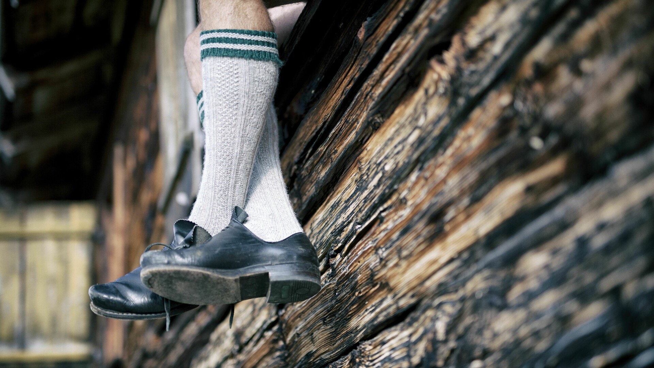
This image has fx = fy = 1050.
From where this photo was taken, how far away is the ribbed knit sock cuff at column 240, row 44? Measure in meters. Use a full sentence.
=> The distance from the camera to the ribbed knit sock cuff at column 240, row 44 is 1.571 m.
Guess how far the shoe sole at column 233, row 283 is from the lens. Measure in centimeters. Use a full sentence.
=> From the lens, the shoe sole at column 233, row 283 is about 150.8 cm away.
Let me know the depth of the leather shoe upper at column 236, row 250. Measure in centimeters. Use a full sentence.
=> Relative to the camera, the leather shoe upper at column 236, row 250 sits at a depth of 152.0 cm.
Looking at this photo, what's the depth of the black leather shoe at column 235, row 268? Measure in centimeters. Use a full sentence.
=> The camera sees the black leather shoe at column 235, row 268 at a depth of 151.2 cm.
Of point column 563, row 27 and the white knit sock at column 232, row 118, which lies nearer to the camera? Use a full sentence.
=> Between point column 563, row 27 and the white knit sock at column 232, row 118, the one that comes first in depth is point column 563, row 27.
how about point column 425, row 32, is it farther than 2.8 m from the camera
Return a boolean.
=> False
